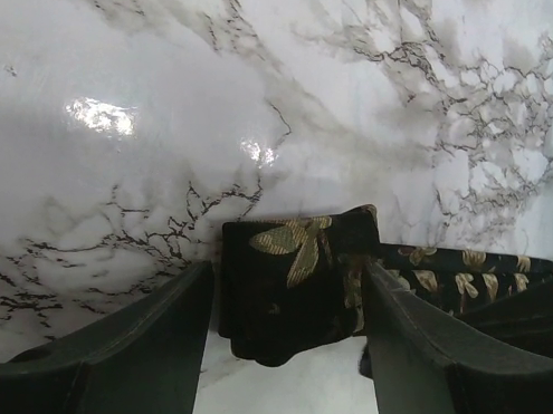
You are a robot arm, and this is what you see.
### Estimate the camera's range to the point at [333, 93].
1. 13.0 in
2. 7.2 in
2

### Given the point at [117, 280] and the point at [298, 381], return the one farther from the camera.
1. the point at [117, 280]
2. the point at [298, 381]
2

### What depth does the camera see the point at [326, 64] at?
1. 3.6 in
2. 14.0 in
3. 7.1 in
3

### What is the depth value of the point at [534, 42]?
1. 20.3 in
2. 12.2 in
2

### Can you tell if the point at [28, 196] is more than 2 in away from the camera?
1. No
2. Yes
2

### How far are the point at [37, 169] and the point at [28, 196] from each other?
0.3 in

